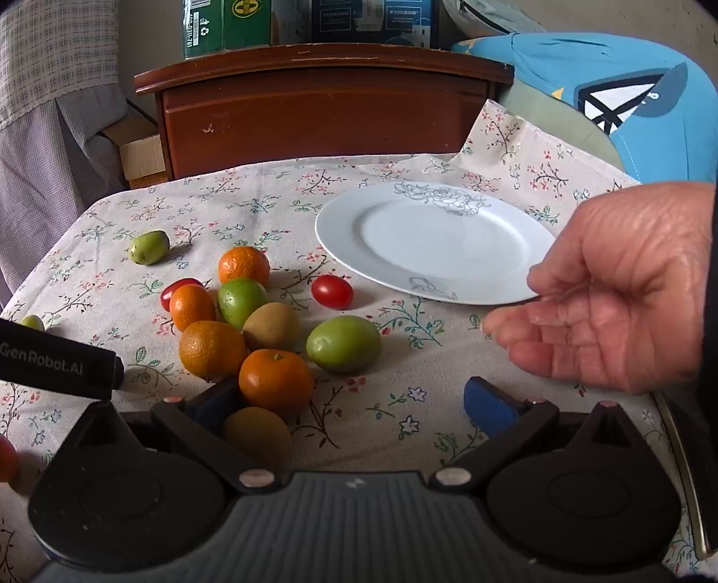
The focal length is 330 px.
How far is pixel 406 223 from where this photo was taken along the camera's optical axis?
281 mm

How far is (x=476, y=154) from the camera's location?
0.39m

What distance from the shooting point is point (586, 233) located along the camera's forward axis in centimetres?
10.4

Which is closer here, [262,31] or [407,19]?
[262,31]

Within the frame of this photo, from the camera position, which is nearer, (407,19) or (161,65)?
(407,19)

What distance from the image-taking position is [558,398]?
0.14 m

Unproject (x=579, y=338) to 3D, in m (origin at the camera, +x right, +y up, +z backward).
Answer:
(0.110, -0.018, -0.136)

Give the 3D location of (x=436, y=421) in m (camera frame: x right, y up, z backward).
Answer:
(0.037, -0.054, -0.139)

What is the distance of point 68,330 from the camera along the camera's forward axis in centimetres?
17.6

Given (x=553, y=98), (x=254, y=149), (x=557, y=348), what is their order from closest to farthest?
(x=557, y=348) → (x=553, y=98) → (x=254, y=149)

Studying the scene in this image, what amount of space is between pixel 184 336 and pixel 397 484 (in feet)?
0.41

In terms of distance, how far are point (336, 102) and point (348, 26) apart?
285 millimetres

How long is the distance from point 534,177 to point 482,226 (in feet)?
0.38

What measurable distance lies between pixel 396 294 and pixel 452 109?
0.32 metres

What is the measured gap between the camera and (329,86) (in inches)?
13.53

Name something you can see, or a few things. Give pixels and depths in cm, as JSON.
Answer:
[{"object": "brown wooden cabinet", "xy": [323, 108], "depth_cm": 36.3}, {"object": "white plate", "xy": [431, 238], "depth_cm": 26.4}, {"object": "kiwi", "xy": [258, 433], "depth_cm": 10.1}]

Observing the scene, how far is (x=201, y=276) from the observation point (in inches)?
8.84

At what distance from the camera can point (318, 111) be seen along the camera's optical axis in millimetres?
365
